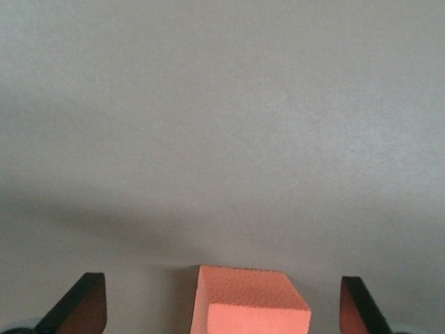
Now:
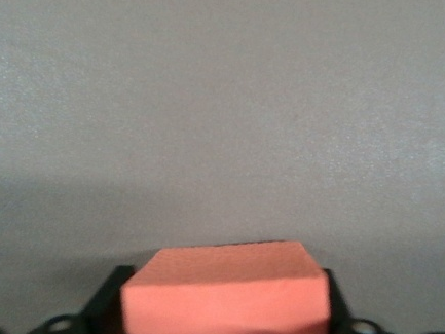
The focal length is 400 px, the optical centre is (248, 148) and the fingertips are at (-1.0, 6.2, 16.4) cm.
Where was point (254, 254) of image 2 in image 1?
[262, 282]
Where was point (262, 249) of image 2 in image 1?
[265, 277]
